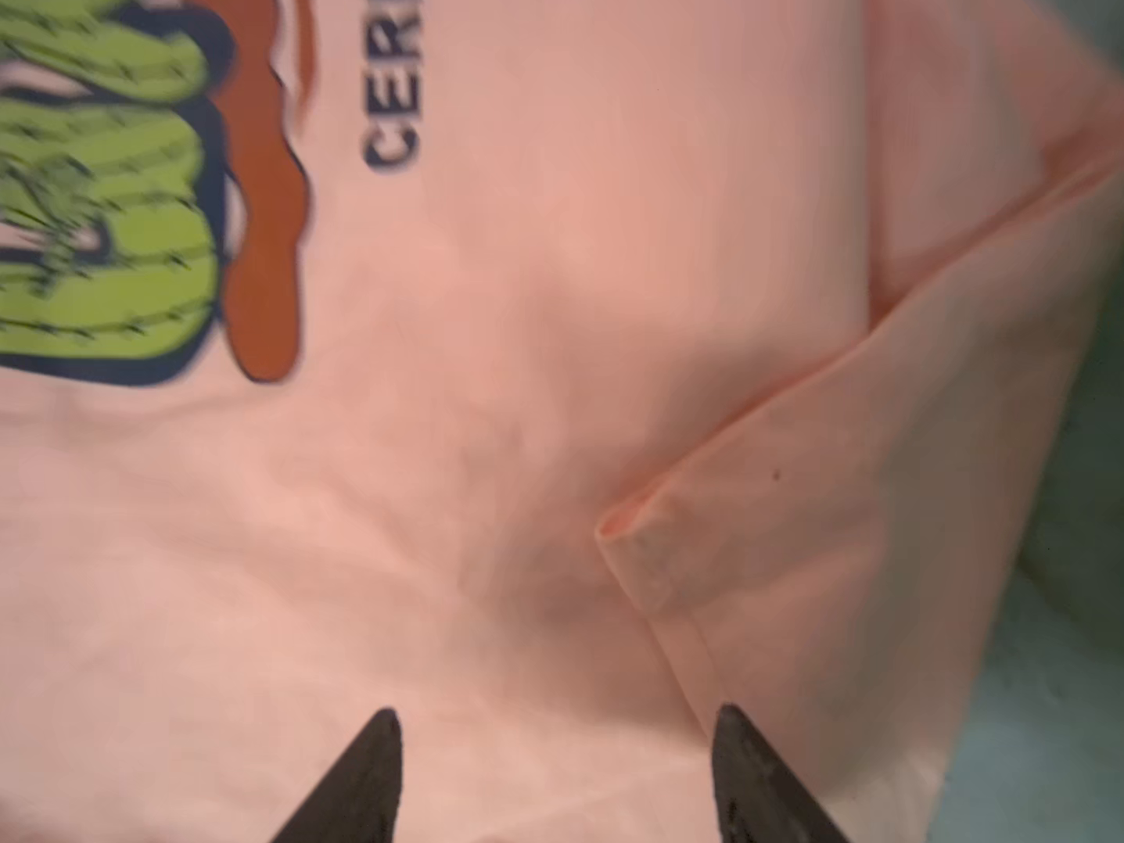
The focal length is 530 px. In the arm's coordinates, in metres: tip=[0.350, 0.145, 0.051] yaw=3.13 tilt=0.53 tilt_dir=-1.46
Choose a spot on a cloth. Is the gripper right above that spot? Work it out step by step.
Cloth: at (493, 370)
Going straight down, the gripper lands at: (561, 666)
Gap right in the image ≈ -0.016 m
Gap up in the image ≈ 0.068 m
Image right, in the arm's axes = (cos(yaw), sin(yaw)) = (cos(3.13), sin(3.13)) = (-1.000, 0.012)
Image up, in the arm's axes = (-sin(yaw), cos(yaw)) = (-0.012, -1.000)
Move = gap right × image right + gap up × image up = -0.016 × (-1.000, 0.012) + 0.068 × (-0.012, -1.000) = (0.015, -0.068) m
Target = tip + move = (0.350, 0.145) + (0.015, -0.068) = (0.365, 0.077) m
Distance to move = √(0.015² + (-0.068)²) = 0.070 m
Lined up (within 0.02 m)? 0.070 ≥ 0.02, so no
